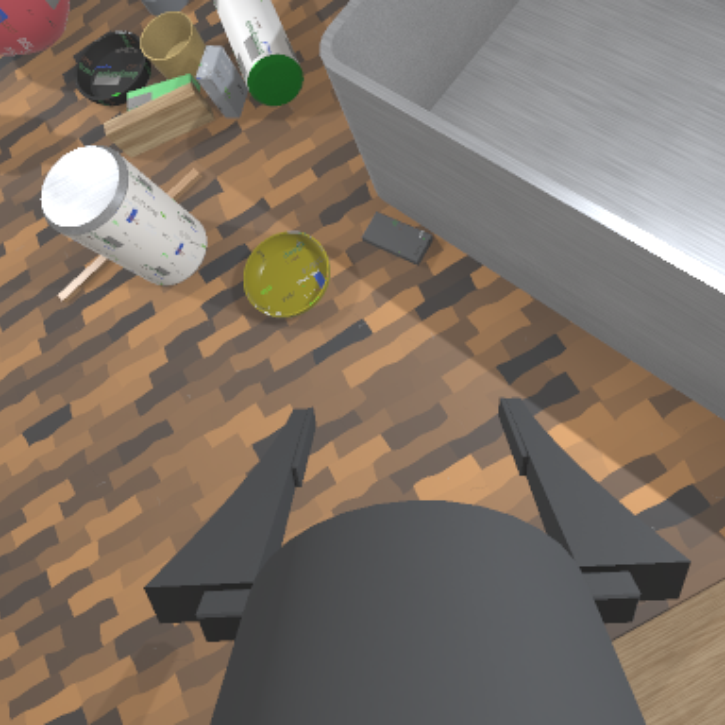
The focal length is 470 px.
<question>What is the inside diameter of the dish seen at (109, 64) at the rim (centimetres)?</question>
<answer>8.0</answer>
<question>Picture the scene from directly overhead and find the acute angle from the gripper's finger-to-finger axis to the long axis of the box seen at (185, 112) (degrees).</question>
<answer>16</answer>
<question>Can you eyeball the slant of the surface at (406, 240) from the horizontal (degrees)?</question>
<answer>0</answer>
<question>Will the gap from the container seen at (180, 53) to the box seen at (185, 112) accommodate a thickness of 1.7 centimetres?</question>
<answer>Yep</answer>
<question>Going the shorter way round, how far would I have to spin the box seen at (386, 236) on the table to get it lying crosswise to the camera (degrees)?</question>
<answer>30</answer>
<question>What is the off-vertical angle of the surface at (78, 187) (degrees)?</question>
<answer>90</answer>
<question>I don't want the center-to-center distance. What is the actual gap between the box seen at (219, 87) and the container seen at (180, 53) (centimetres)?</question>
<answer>4.0</answer>
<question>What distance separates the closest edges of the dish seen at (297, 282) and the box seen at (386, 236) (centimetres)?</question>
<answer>3.3</answer>
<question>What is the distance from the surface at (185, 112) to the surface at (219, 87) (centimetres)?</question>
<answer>4.9</answer>
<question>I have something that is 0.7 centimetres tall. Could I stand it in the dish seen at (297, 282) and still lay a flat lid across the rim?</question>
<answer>Yep</answer>
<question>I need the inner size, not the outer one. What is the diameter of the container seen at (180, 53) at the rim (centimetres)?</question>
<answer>5.5</answer>
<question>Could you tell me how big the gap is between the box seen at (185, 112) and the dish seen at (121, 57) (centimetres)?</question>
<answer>4.8</answer>
